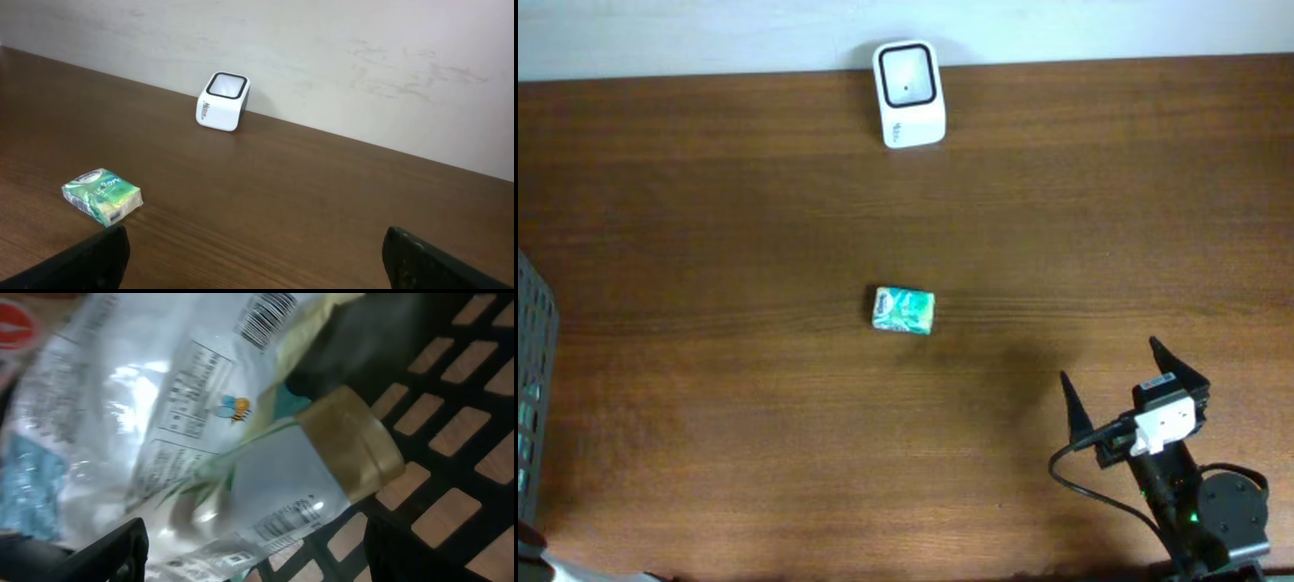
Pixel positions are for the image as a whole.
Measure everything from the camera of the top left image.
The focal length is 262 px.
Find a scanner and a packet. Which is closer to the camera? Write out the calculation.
Scanner: at (222, 102), depth: about 52.4 cm
Packet: at (102, 197), depth: about 29.4 cm
Comparison: 29.4 < 52.4
Closer to the camera: packet
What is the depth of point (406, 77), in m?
0.521
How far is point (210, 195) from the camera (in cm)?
36.9
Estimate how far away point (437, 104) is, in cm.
52.6
